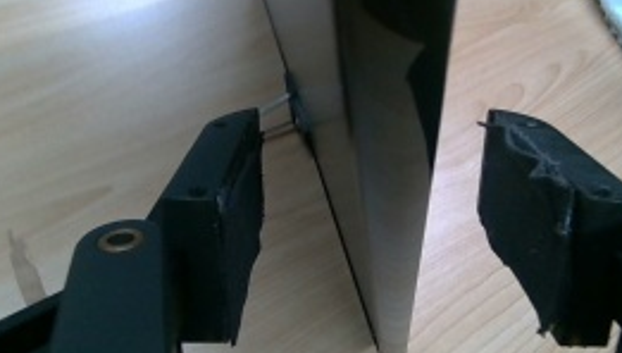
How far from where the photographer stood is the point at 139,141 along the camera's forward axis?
0.994 ft

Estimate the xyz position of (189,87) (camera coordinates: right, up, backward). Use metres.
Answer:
(-0.078, 0.057, -0.330)

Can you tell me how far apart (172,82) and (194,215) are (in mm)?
272

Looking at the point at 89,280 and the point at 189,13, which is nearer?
the point at 89,280

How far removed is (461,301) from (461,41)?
0.693ft

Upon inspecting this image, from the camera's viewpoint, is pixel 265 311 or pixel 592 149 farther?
pixel 592 149

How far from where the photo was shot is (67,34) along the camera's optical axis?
0.336 meters

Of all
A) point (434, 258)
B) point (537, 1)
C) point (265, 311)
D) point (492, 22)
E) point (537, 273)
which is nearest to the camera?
point (537, 273)

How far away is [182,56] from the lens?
0.342 m

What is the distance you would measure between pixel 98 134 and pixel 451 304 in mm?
221

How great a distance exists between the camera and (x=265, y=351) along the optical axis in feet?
0.837

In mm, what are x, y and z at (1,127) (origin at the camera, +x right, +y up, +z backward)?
(-175, 28, -292)

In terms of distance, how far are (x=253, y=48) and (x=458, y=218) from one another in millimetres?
178

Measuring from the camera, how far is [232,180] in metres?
0.084

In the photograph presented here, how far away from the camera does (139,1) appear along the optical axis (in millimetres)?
362

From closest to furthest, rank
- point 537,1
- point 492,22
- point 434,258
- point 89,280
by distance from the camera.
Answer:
point 89,280
point 434,258
point 492,22
point 537,1

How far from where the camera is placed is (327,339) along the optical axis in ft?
0.864

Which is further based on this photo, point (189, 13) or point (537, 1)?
point (537, 1)

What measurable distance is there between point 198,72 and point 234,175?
269 mm

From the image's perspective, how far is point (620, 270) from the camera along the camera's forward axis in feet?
0.245

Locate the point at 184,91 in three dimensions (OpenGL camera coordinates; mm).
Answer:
(-80, 54, -327)

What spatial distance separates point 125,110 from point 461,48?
250 millimetres

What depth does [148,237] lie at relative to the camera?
72mm
